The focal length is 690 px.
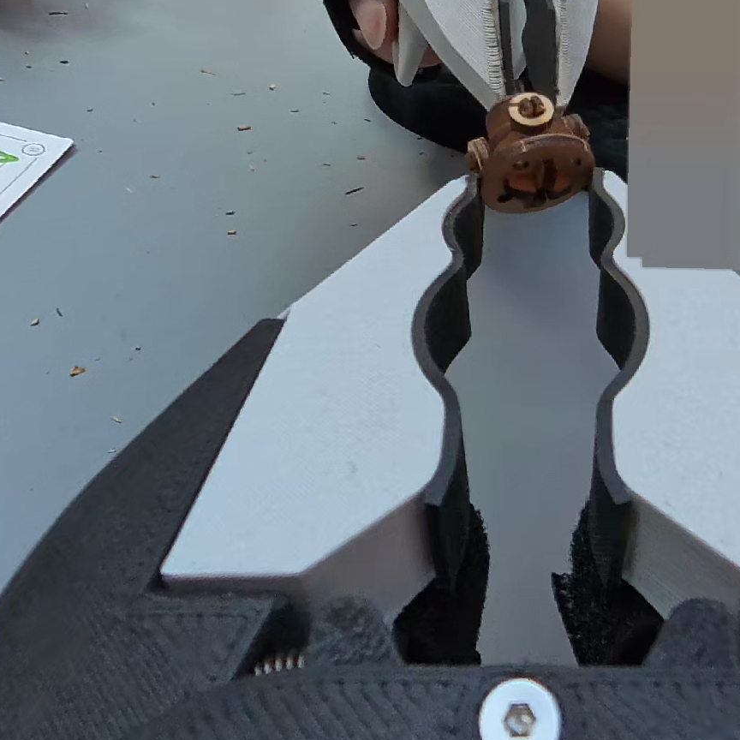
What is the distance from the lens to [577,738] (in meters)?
0.053

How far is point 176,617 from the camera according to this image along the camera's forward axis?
0.072 metres

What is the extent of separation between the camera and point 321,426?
8.5cm

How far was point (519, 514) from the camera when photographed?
0.202m

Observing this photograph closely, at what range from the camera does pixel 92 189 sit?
258 mm

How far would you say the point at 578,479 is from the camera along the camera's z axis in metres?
0.211
